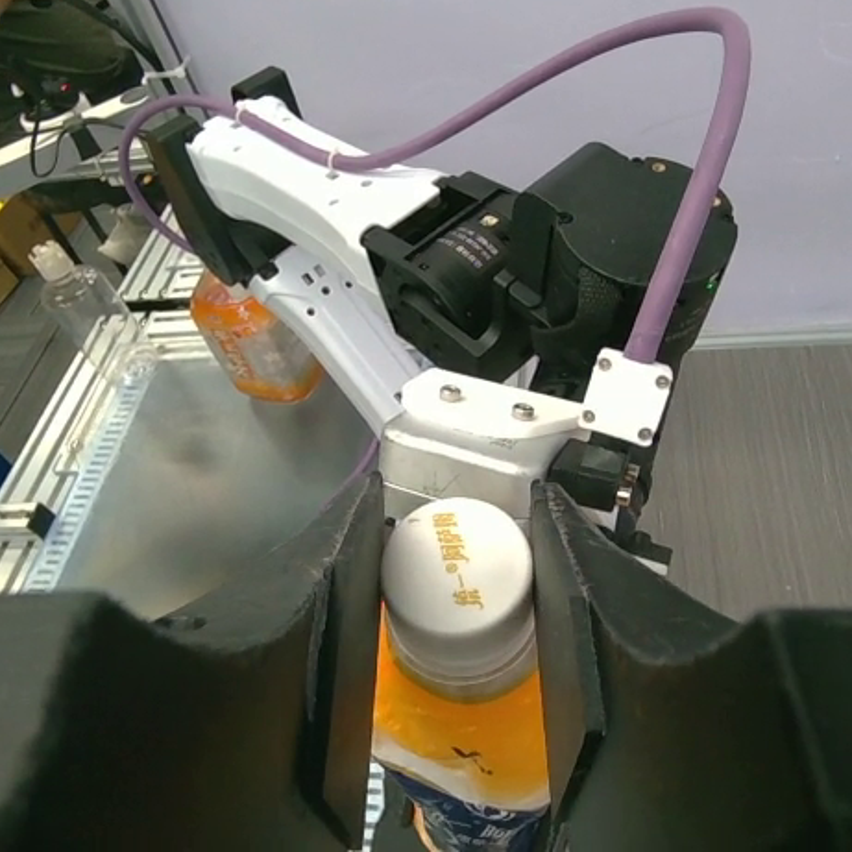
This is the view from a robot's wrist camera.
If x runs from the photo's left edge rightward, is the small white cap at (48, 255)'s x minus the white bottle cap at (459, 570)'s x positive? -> No.
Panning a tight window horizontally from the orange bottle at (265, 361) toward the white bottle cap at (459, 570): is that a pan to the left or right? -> Right.
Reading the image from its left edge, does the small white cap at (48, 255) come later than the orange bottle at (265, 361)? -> No.
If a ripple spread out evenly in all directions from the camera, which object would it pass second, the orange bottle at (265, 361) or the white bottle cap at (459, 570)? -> The orange bottle.
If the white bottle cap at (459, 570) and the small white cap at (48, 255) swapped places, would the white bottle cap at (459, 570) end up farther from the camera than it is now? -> Yes.
